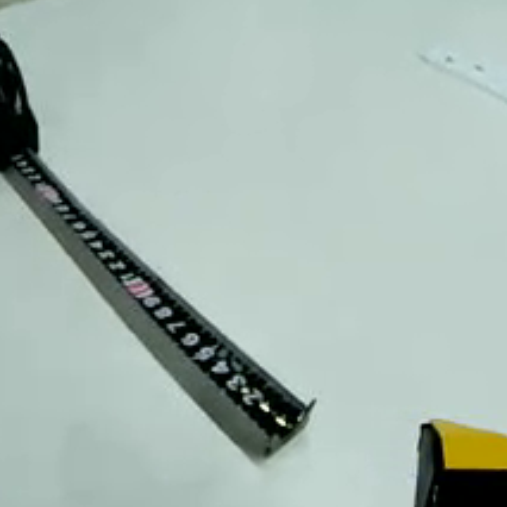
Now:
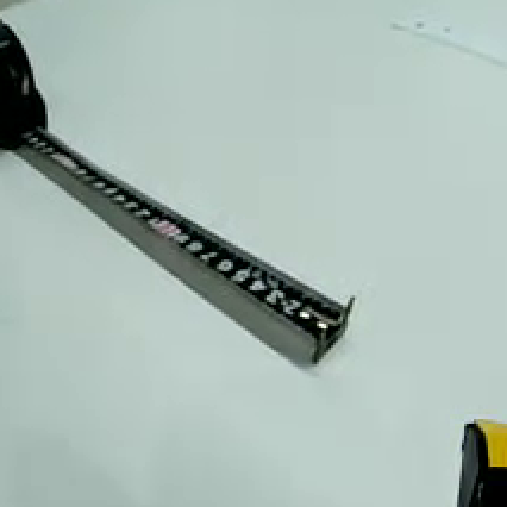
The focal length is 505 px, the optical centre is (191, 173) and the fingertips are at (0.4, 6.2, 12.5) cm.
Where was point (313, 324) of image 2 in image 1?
[270, 419]
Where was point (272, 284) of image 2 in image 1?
[236, 367]
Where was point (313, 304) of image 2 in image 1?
[273, 396]
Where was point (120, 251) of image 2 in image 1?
[90, 300]
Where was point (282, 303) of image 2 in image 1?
[242, 391]
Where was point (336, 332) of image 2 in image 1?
[293, 430]
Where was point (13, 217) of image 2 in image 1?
out of view
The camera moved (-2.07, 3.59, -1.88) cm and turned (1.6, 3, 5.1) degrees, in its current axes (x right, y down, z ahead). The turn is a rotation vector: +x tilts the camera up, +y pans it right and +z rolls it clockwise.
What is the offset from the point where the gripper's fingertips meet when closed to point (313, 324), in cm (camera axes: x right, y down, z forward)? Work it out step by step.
Match in image 1: (270, 419)
Lens distortion: too large to triangulate
Estimated depth ≈ 19.5 cm
Right of the camera ≈ 4.9 cm
Down from the camera ≈ 6.2 cm
From the fingertips = (right, down, depth) − fingertips = (4.9, 6.2, 19.5) − (0.4, 6.2, 12.5) = (4.5, 0.0, 7.0) cm
If I closed now, would that point be between the fingertips? no
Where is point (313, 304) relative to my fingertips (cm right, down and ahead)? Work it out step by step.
Match in image 1: (273, 396)
Lens distortion: too large to triangulate
Estimated depth ≈ 20.4 cm
Right of the camera ≈ 5.1 cm
Down from the camera ≈ 5.5 cm
From the fingertips = (right, down, depth) − fingertips = (5.1, 5.5, 20.4) − (0.4, 6.2, 12.5) = (4.7, -0.7, 7.9) cm
If I closed now, would that point be between the fingertips? no
